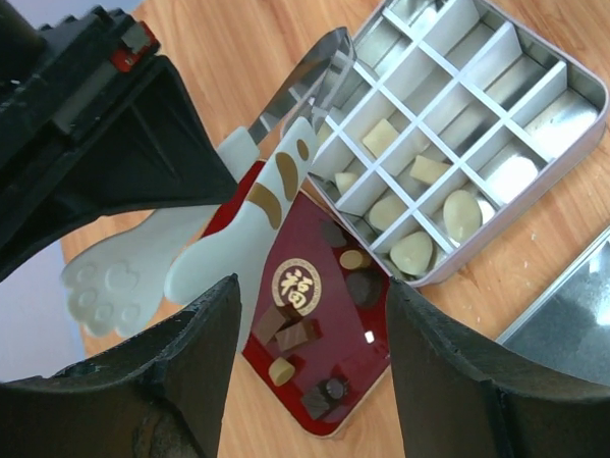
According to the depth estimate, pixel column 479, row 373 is 7.2 centimeters from the camera.
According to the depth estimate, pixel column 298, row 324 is 40.4 centimeters from the camera.
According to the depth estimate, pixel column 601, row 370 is 28.8 centimeters from the camera.
